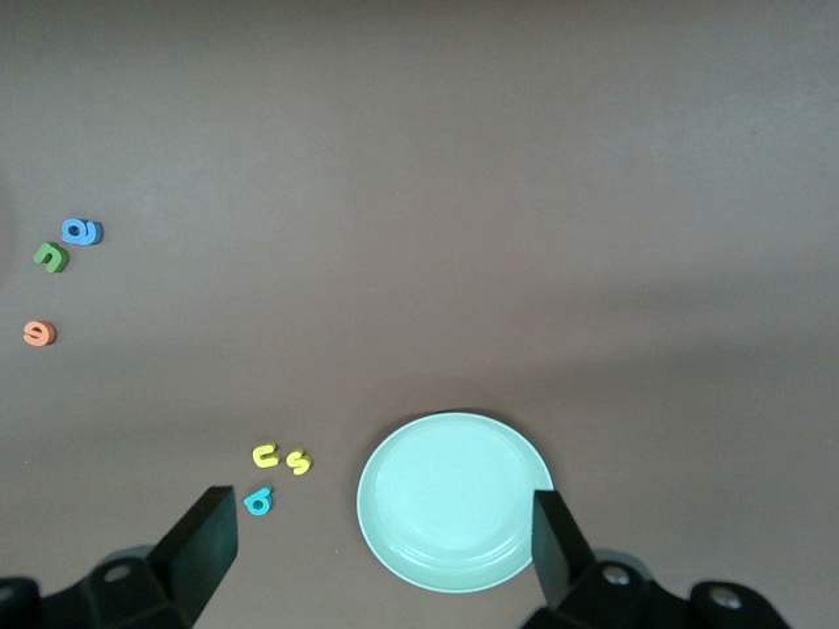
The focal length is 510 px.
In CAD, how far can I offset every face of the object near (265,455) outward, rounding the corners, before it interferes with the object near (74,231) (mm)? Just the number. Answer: 255
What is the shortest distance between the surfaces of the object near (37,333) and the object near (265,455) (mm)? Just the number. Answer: 231
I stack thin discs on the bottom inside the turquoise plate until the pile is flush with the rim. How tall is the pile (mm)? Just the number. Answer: 20
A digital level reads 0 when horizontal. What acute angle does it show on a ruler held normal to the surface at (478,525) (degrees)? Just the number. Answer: 89
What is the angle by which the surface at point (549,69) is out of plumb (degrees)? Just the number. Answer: 90
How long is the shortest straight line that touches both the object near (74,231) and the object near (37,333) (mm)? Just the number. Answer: 88
